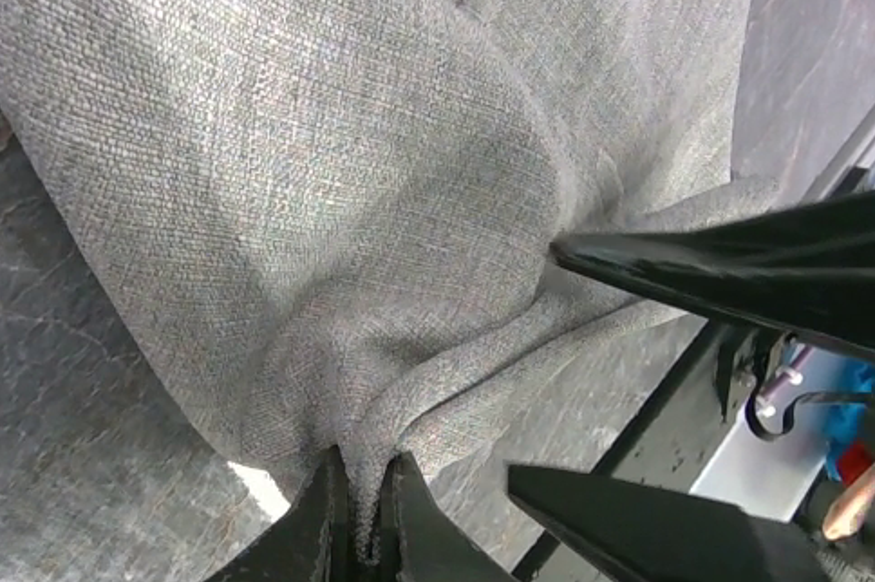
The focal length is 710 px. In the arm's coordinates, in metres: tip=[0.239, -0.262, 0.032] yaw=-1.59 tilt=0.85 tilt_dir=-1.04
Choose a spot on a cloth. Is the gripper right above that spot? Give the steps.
Cloth: pixel (315, 154)
Spot straight below the gripper: (288, 417)
Gap right in the picture ≈ 0.006 m
Gap up in the picture ≈ 0.059 m
Picture right, in the arm's axes = (cos(yaw), sin(yaw)) = (cos(-1.59), sin(-1.59)) = (-0.019, -1.000)
Picture up, in the arm's axes = (-sin(yaw), cos(yaw)) = (1.000, -0.019)
Move = gap right · picture right + gap up · picture up = 0.006 · (-0.019, -1.000) + 0.059 · (1.000, -0.019) = (0.059, -0.007) m
Goal = tip + move = (0.239, -0.262) + (0.059, -0.007) = (0.298, -0.269) m
Length of the move = √(0.059² + (-0.007)²) = 0.059 m
Lined up (within 0.02 m)? 0.059 ≥ 0.02, so no
